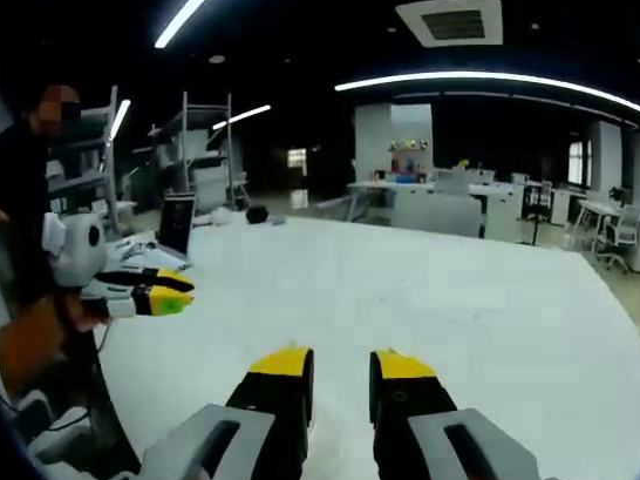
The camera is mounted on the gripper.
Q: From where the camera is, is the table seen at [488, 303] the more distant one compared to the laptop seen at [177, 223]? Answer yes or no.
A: No
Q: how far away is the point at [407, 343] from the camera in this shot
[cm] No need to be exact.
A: About 40 centimeters
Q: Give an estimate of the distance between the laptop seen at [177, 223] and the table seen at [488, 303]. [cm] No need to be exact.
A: About 105 centimeters
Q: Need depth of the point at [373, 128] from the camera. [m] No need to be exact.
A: About 5.38 meters
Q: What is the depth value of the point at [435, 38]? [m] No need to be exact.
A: About 1.73 meters
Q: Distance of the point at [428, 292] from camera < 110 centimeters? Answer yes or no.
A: Yes
